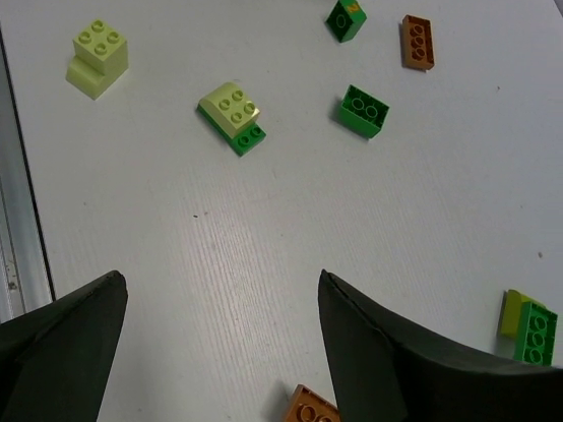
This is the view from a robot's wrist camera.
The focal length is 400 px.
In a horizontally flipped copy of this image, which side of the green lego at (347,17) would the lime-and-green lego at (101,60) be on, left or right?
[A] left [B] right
B
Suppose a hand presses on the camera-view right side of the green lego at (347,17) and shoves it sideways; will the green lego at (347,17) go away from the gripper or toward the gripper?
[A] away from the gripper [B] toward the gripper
B
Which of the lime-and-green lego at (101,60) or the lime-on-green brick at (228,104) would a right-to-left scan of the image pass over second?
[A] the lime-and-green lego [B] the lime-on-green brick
A
